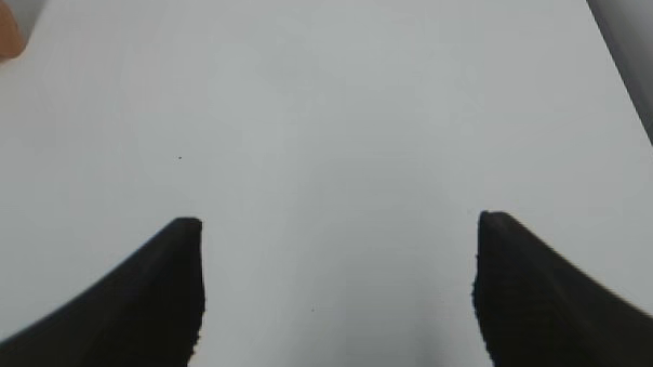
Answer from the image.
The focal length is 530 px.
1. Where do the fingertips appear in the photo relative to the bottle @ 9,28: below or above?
below
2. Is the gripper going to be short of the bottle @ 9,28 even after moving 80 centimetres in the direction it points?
no
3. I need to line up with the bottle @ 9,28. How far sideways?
0.267 metres to the left
